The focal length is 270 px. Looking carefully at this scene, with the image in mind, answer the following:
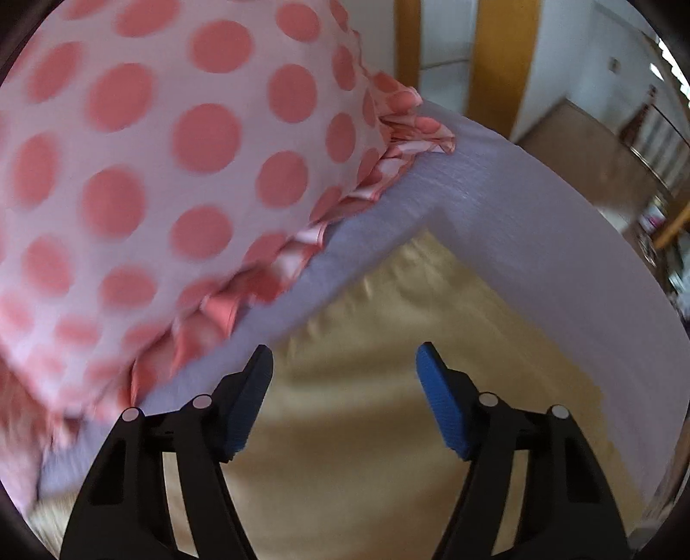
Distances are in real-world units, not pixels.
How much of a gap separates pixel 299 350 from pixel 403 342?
0.192 ft

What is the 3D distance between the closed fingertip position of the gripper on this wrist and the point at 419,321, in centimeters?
4.7

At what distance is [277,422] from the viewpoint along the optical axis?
12.8 centimetres

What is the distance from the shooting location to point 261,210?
11.6 centimetres

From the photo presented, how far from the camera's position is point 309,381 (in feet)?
0.45

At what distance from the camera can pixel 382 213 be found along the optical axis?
188 mm

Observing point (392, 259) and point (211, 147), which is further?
point (392, 259)

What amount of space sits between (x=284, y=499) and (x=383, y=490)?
0.05m

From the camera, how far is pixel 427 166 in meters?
0.21

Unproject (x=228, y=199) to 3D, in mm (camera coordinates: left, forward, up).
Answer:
(49, 101, 35)

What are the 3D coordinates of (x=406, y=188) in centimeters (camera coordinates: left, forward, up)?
(-4.9, 19.9, 7.4)

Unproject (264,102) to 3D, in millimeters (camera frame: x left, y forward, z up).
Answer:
(33, 87, 73)

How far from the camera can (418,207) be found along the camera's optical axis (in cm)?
18.9

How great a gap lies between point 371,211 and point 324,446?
0.515 feet

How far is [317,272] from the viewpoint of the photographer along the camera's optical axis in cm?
16.9

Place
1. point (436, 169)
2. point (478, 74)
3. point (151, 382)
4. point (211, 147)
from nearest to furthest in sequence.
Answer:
point (211, 147) → point (151, 382) → point (436, 169) → point (478, 74)

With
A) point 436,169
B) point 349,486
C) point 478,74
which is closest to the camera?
point 349,486

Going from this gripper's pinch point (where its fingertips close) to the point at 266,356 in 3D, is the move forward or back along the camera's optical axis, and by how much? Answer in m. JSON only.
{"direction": "back", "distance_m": 0.024}

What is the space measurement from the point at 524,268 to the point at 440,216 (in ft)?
0.24

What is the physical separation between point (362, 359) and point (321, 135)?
11.9 cm

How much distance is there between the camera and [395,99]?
0.711 feet

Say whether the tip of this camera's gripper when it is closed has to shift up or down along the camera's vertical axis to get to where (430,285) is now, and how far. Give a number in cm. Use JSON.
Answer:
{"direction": "up", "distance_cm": 3.4}

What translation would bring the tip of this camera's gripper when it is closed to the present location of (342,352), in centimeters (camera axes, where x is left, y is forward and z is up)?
(0.2, 1.4, -0.3)

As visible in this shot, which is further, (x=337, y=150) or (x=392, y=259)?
(x=392, y=259)

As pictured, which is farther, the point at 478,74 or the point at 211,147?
the point at 478,74

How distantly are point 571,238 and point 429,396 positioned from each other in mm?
199

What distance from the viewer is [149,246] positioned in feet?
0.28
